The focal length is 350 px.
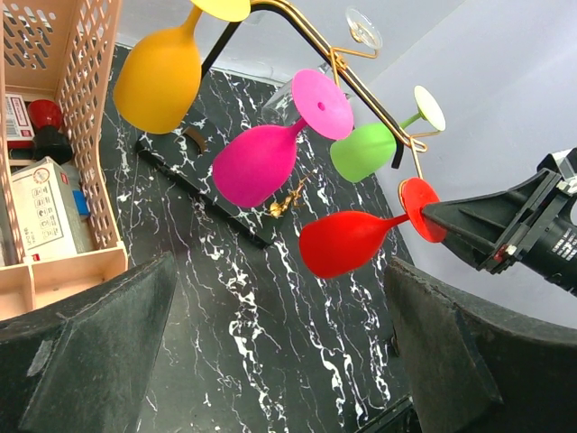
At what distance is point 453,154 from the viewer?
0.819 m

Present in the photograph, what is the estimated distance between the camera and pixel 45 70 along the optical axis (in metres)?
0.427

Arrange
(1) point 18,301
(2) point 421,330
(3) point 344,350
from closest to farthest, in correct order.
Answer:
(2) point 421,330 < (1) point 18,301 < (3) point 344,350

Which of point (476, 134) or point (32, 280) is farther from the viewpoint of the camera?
point (476, 134)

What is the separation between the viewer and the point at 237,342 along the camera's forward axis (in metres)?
0.492

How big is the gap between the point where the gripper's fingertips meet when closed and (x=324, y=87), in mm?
247

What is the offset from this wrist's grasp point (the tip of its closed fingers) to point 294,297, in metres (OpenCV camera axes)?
(0.022, 0.111, 0.437)

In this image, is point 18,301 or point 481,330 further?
point 18,301

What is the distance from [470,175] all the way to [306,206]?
0.396 meters

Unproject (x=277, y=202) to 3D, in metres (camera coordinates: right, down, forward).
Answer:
(-0.008, -0.029, 0.629)

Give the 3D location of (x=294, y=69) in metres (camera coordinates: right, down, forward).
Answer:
(0.030, -0.359, 0.846)

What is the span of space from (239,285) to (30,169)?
0.990 ft

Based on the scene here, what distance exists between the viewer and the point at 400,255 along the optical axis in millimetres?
837

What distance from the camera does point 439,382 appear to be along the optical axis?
0.307ft

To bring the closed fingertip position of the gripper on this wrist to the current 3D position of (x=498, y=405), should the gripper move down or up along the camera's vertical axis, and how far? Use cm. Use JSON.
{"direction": "down", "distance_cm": 1.8}

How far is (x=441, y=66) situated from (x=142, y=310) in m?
0.929

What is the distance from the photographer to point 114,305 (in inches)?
3.74

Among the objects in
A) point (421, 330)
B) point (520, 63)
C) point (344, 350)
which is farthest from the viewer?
point (520, 63)

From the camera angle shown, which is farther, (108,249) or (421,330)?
(108,249)

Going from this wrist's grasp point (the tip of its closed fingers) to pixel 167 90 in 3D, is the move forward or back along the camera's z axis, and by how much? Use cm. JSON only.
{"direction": "forward", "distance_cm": 20.7}

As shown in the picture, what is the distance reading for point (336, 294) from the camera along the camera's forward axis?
0.651 metres

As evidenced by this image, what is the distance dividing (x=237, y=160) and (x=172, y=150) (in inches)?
7.39

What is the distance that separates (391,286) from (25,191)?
1.276 ft

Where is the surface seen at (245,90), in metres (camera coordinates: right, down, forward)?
(-0.076, -0.270, 0.743)

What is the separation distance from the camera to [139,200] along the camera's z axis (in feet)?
1.613

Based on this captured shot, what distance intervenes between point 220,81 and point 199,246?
368 millimetres

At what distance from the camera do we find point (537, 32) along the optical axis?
0.689 meters
